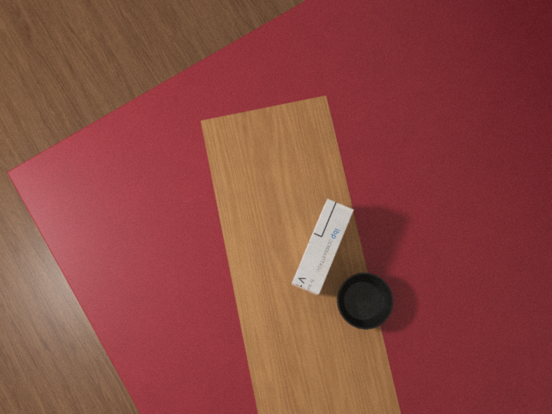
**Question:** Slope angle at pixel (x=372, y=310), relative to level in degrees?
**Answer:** About 1 degree.

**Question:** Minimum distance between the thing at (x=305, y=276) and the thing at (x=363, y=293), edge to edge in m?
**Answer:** About 0.03 metres.

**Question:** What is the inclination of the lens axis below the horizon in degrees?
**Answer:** About 81 degrees.

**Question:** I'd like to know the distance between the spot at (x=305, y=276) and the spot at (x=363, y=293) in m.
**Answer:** About 0.12 metres.

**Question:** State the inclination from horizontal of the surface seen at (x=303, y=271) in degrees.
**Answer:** About 0 degrees.

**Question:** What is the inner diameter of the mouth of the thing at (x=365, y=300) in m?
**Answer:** About 0.08 metres.

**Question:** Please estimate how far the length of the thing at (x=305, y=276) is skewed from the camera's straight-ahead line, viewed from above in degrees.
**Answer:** About 23 degrees.

